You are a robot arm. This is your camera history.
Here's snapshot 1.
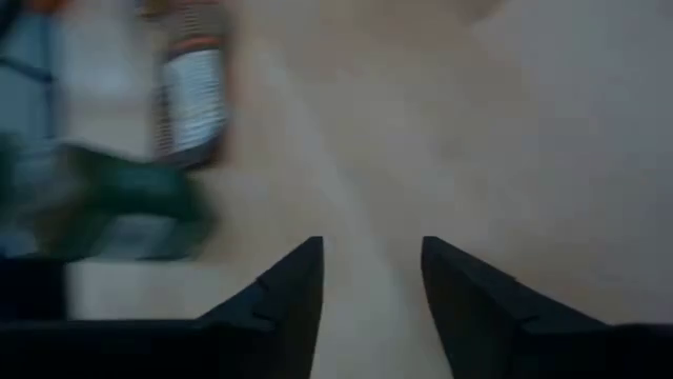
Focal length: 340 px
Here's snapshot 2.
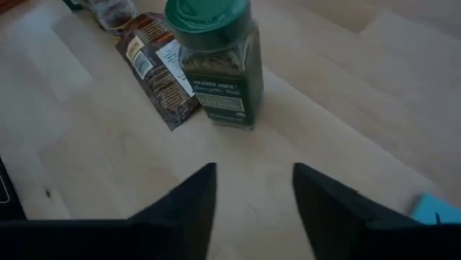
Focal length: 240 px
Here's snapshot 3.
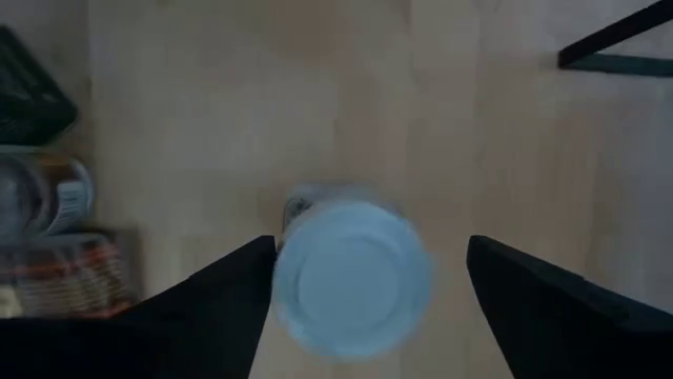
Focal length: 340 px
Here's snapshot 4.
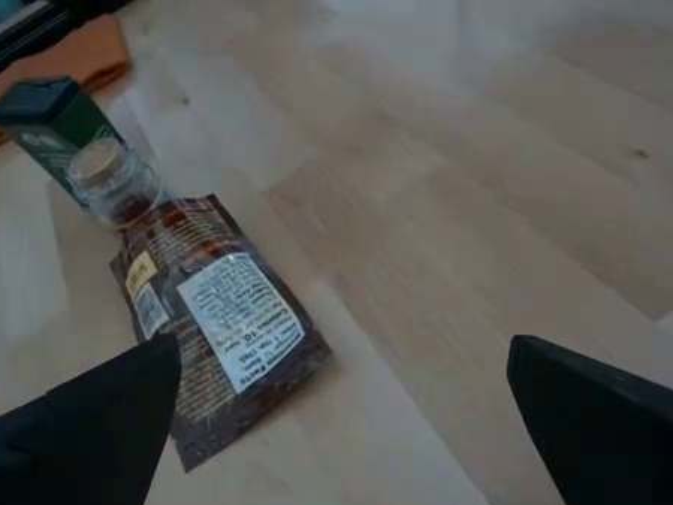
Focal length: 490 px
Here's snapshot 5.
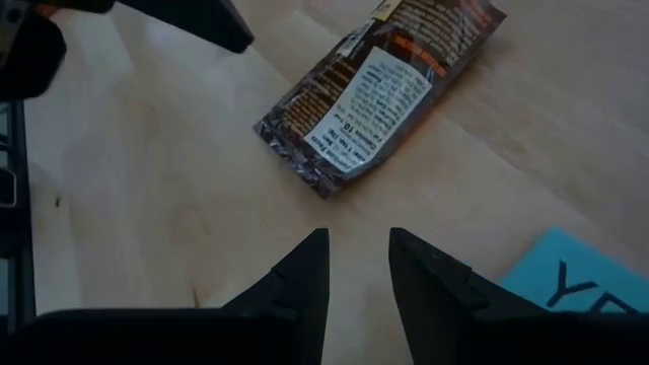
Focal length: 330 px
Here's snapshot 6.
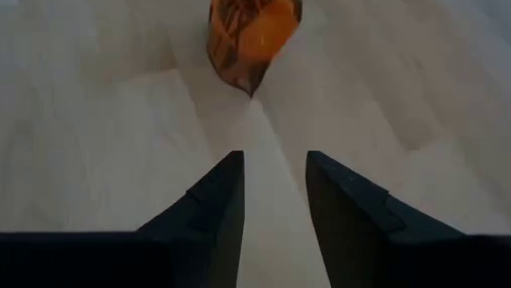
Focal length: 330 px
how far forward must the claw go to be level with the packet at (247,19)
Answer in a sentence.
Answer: Moving straight along its axis, the tool tip reaches the level of the packet at (247,19) after 7.9 cm.
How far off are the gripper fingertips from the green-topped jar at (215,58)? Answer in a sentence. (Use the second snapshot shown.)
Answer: The separation between the fingertips and the green-topped jar at (215,58) measures 6.5 cm.
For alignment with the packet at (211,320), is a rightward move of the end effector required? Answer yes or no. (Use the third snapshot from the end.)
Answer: no
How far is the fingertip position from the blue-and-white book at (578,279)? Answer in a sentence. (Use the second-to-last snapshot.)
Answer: Distance from the claw tips to the blue-and-white book at (578,279) is estimated at 7.3 cm.
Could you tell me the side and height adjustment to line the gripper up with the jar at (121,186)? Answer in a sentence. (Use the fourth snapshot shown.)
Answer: Aligning the claw with the jar at (121,186) in the gripper's own frame takes 9.9 cm to the left and 0.9 cm up.
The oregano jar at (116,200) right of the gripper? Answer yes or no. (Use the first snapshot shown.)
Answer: no
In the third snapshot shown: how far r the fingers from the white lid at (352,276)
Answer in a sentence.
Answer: The straight-line distance between the gripper tips and the white lid at (352,276) is 1.7 cm.
